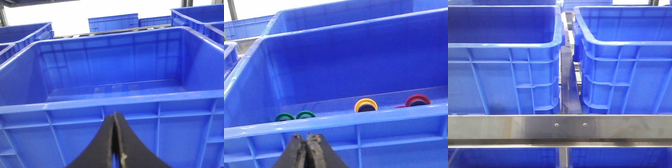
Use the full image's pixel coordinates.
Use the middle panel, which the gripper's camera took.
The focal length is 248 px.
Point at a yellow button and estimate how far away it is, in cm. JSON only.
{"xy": [365, 104], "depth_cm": 41.9}
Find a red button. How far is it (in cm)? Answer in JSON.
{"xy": [417, 99], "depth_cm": 40.7}
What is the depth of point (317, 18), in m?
0.756
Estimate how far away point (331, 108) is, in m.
0.515
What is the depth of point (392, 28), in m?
0.467
